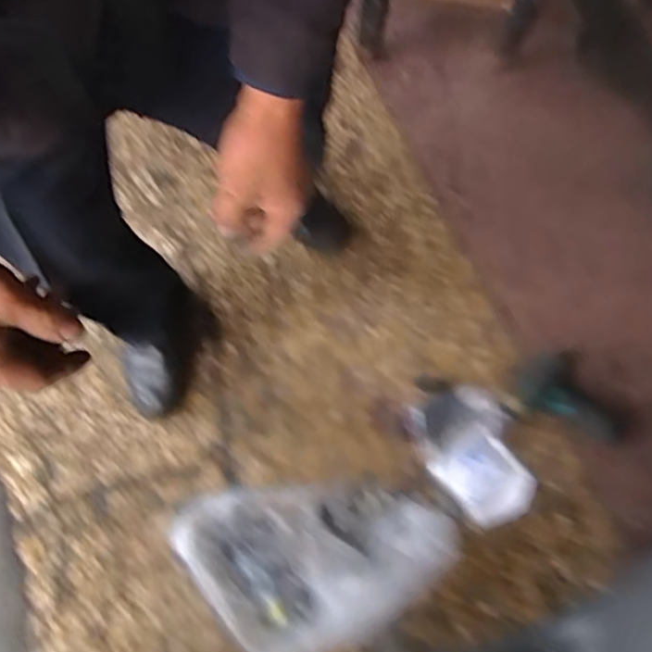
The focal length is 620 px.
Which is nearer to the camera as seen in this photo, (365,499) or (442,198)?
(365,499)

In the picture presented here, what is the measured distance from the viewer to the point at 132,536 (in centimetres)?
108.8

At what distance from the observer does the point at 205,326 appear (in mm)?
1196

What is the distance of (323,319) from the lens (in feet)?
3.999

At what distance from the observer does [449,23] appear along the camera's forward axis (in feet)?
4.522

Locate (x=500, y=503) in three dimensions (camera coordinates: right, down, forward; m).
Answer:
(0.313, 0.318, 1.099)

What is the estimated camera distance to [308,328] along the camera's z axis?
1214 mm

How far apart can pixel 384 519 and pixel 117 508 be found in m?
0.476

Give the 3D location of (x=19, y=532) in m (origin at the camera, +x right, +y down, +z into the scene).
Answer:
(-0.535, 0.362, 1.081)

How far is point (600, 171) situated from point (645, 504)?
0.736 m

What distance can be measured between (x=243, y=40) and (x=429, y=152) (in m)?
0.996

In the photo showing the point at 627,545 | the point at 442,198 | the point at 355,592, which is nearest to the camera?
the point at 355,592

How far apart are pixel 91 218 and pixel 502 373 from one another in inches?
31.08

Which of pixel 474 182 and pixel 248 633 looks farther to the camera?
pixel 474 182

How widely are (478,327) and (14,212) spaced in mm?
851

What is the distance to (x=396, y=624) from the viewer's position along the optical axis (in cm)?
103.9

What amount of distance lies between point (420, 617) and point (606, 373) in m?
0.559

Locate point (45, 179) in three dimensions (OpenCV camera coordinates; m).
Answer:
(-0.290, -0.152, 0.640)

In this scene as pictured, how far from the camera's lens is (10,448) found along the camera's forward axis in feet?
3.692

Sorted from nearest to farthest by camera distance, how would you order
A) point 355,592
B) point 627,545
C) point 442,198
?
1. point 355,592
2. point 627,545
3. point 442,198

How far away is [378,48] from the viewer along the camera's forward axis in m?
1.421

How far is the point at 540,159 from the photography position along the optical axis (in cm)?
138.6

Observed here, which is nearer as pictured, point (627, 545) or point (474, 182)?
point (627, 545)
